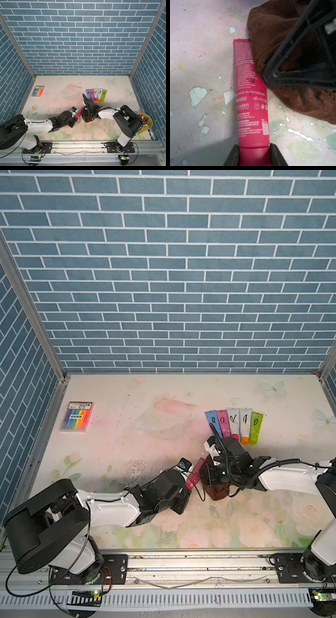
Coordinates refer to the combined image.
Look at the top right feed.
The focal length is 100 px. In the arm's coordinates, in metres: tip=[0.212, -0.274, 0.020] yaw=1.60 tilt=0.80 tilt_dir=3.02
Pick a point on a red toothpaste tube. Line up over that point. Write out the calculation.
Red toothpaste tube: pixel (250, 95)
Spot straight below the gripper: (255, 145)
Offset right in the image ≈ -0.006 m
Offset up in the image ≈ 0.044 m
Image right, in the arm's axes = (cos(yaw), sin(yaw)) = (cos(1.60), sin(1.60)) = (-0.029, 1.000)
Image up, in the arm's axes = (-sin(yaw), cos(yaw)) = (-1.000, -0.029)
Move = offset right × image right + offset up × image up = -0.006 × (-0.029, 1.000) + 0.044 × (-1.000, -0.029) = (-0.044, -0.007) m
Goal = tip + move = (0.212, -0.274) + (-0.044, -0.007) = (0.168, -0.281) m
Length of the move = √((-0.044)² + (-0.007)²) = 0.045 m
Lined up to begin with (within 0.02 m)? 0.045 ≥ 0.02, so no
